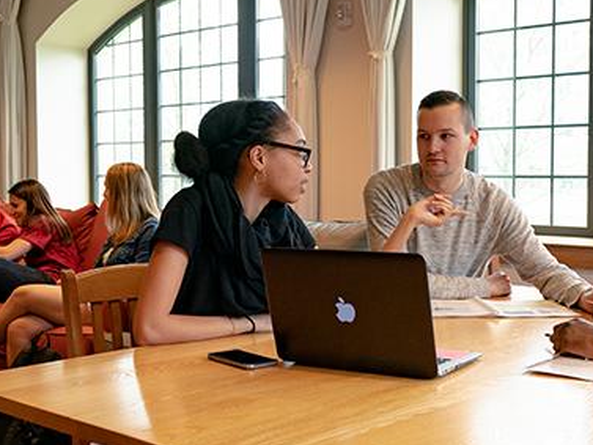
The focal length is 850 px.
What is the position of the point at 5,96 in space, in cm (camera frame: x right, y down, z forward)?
(-235, -102, 698)

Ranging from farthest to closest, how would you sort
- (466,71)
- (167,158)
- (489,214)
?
(167,158) > (466,71) > (489,214)

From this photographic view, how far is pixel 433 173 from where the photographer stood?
2572mm

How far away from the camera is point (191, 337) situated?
181cm

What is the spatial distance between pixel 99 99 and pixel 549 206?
420 centimetres

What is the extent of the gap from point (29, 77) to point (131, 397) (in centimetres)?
611

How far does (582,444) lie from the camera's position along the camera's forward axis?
3.50 feet

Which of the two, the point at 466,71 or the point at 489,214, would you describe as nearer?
the point at 489,214

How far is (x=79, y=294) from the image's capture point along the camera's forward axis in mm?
1950

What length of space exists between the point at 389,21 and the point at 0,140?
162 inches

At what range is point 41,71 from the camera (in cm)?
693

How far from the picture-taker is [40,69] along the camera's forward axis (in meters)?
6.92

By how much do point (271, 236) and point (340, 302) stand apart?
571 millimetres

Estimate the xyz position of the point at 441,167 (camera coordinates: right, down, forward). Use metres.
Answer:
(0.44, -0.17, 2.55)

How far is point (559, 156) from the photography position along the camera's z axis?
438 centimetres

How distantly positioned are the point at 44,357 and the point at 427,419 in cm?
255

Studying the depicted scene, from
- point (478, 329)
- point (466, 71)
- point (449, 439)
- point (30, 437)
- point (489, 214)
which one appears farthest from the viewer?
point (466, 71)

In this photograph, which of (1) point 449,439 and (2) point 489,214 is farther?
(2) point 489,214

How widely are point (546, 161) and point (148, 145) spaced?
332 cm

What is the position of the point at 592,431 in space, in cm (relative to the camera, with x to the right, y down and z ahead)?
(39, 28, 112)

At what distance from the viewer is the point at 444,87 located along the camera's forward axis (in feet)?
15.2

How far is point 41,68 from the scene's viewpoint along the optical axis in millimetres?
6931

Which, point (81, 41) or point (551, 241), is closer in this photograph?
point (551, 241)
